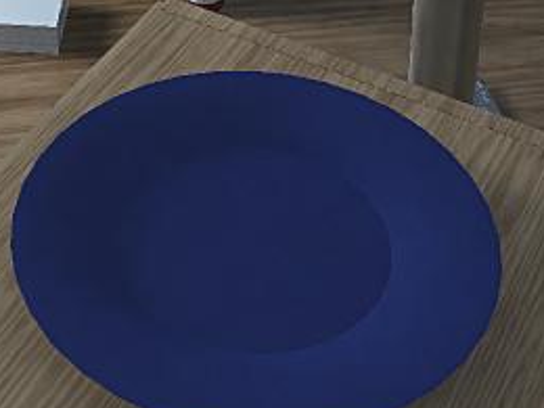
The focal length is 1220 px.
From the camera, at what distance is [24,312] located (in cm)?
53.8

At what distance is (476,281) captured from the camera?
0.555 m

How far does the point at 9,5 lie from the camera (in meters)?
1.293

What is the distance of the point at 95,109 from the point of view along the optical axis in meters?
0.613
